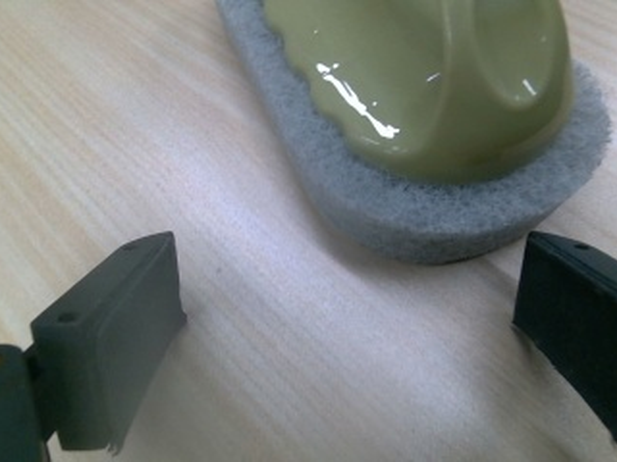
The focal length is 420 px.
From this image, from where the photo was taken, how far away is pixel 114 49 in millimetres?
145

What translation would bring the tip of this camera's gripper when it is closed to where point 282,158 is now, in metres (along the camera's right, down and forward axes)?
(-0.017, -0.028, 0.011)

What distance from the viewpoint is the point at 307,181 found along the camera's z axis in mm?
103

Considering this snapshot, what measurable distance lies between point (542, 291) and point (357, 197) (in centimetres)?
4.1

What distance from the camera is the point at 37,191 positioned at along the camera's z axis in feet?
0.394

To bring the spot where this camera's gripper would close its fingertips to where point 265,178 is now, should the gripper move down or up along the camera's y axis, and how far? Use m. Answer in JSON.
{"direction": "up", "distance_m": 0.022}

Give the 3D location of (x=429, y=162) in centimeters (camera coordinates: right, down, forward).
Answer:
(2.5, -1.4, 8.8)

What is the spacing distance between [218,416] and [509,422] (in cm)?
6.4

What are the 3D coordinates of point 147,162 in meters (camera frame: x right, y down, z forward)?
(-0.048, -0.020, 0.124)

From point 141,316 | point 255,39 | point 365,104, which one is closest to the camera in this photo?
point 141,316

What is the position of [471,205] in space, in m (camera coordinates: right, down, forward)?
(0.035, -0.006, 0.091)

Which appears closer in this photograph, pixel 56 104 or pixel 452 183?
pixel 452 183

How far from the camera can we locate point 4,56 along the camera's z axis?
145 mm

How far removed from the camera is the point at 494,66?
7.9 cm

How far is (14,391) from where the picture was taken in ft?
0.176

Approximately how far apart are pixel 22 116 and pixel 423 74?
124 mm

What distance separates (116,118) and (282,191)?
6.0cm

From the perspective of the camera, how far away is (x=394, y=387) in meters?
0.095

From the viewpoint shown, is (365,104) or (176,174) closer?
(365,104)

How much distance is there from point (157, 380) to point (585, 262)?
9.1 cm

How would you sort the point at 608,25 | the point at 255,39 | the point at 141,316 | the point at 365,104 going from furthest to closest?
the point at 608,25
the point at 255,39
the point at 365,104
the point at 141,316

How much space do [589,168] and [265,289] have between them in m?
0.081

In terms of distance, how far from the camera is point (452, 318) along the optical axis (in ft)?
0.332

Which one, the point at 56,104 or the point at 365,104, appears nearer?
the point at 365,104

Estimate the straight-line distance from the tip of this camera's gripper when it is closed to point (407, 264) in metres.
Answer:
0.017

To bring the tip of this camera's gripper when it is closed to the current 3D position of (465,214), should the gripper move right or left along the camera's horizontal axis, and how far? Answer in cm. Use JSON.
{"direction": "right", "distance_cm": 2.5}

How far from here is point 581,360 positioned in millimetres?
72
